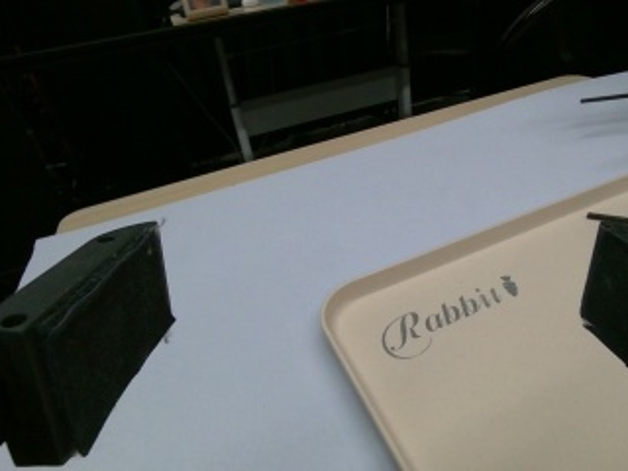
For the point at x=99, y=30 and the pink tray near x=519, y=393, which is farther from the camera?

The point at x=99, y=30

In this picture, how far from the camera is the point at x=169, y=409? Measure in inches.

9.5 in

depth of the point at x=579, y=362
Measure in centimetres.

21.6 cm

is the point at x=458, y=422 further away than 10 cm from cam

Yes

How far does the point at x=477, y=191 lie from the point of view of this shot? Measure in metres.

0.379 m

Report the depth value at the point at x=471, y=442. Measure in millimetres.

192 mm

